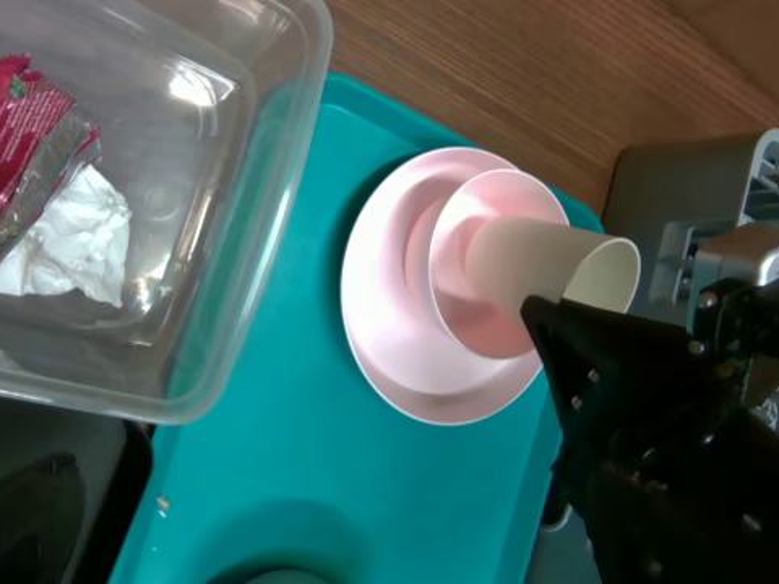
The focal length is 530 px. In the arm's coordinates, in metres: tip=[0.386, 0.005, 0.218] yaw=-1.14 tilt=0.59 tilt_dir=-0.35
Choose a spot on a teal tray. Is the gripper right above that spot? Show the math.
Teal tray: at (315, 484)
Going straight down, the gripper lands at: (199, 360)
Error right in the image ≈ 0.092 m
Error up in the image ≈ -0.104 m
Image right, in the arm's axes = (cos(yaw), sin(yaw)) = (cos(-1.14), sin(-1.14)) = (0.418, -0.909)
Image up, in the arm's axes = (-sin(yaw), cos(yaw)) = (0.909, 0.418)
Move = error right × image right + error up × image up = 0.092 × (0.418, -0.909) + (-0.104) × (0.909, 0.418) = (-0.056, -0.127) m
New position = tip + move = (0.386, 0.005) + (-0.056, -0.127) = (0.330, -0.122) m
Distance to move = √((-0.056)² + (-0.127)²) = 0.139 m
Lined up (within 0.02 m)? 0.139 ≥ 0.02, so no
